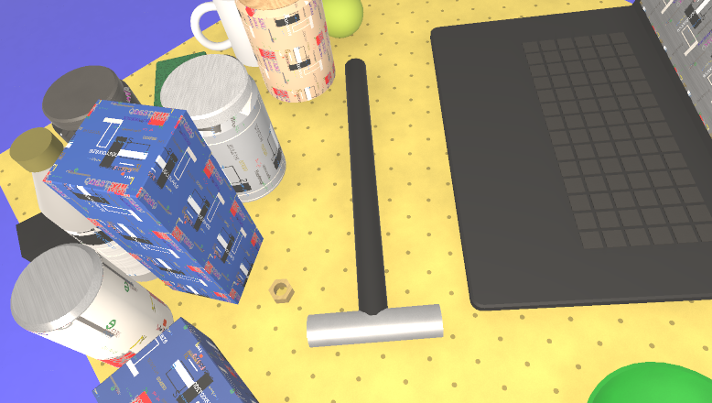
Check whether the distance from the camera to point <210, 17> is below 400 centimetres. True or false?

true

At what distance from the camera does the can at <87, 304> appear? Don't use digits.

thirty-one centimetres

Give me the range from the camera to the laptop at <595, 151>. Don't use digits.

forty-six centimetres

